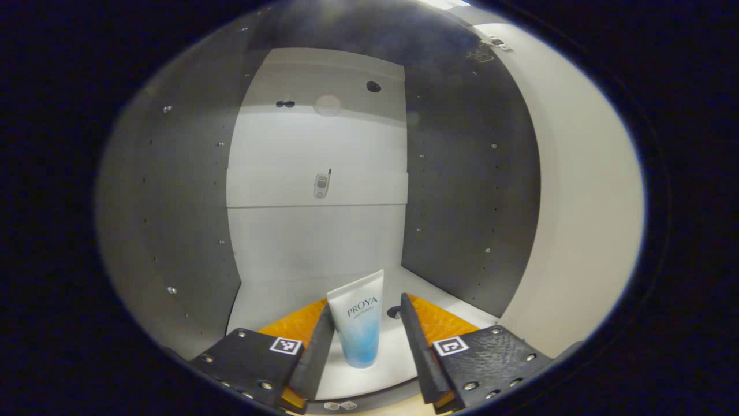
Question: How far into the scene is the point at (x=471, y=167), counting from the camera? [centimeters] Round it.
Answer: 24 centimeters

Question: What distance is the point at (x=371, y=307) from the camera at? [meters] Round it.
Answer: 0.13 meters

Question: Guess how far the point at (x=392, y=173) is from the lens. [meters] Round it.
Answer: 0.38 meters

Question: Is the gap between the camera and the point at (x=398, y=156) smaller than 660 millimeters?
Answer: yes

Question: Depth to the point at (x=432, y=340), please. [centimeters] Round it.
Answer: 7 centimeters

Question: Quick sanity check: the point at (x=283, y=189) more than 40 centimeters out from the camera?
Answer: no

